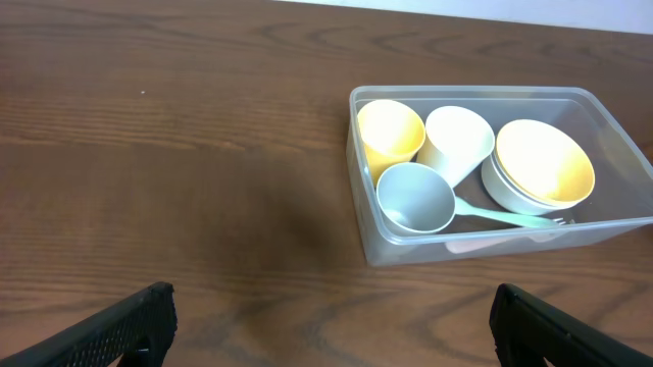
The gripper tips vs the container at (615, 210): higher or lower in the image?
lower
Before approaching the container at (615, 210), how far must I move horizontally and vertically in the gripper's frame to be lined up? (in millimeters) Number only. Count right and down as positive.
+325, +118
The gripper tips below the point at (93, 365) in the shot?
no
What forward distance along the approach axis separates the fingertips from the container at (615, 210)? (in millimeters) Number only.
251
